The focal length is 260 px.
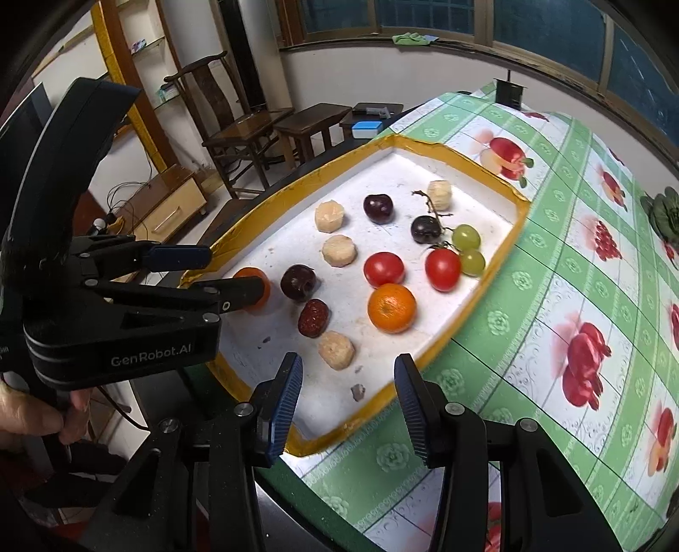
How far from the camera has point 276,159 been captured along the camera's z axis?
1673 millimetres

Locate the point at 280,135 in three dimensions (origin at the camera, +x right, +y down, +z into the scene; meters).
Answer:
(-0.356, -0.842, 1.193)

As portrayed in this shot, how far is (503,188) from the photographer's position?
216mm

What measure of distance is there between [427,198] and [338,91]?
5.432ft

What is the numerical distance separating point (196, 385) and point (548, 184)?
0.489m

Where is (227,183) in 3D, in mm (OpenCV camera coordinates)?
(-761, -699, 1449)

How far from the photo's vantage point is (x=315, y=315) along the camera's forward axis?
195mm

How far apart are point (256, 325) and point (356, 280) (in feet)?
0.308

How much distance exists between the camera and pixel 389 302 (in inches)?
7.07

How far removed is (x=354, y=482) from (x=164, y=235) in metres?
1.704

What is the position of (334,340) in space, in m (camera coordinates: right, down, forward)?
(-0.008, 0.034, 0.181)

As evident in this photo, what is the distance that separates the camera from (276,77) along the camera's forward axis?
1282 millimetres

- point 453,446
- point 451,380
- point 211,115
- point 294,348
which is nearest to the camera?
point 453,446

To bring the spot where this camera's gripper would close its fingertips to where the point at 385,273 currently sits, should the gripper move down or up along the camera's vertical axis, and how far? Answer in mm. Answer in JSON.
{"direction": "up", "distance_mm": 51}

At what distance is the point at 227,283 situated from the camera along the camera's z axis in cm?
13.5

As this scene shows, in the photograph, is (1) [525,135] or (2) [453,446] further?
(1) [525,135]

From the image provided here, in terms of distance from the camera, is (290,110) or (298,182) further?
(290,110)

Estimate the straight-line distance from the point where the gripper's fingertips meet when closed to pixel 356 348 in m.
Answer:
0.066

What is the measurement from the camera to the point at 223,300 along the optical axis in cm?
12.6

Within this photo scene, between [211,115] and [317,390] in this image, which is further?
[211,115]

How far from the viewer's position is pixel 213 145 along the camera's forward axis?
1.179 m

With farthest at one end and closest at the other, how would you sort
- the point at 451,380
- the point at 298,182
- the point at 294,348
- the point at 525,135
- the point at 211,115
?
1. the point at 211,115
2. the point at 525,135
3. the point at 298,182
4. the point at 294,348
5. the point at 451,380

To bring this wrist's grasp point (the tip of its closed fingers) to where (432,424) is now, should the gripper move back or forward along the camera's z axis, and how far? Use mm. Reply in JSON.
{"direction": "back", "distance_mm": 57}

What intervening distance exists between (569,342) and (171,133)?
83.76 inches

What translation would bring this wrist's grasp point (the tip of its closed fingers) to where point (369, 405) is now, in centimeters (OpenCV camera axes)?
(1.2, 2.6, 0.6)

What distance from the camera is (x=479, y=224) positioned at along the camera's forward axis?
24.2 cm
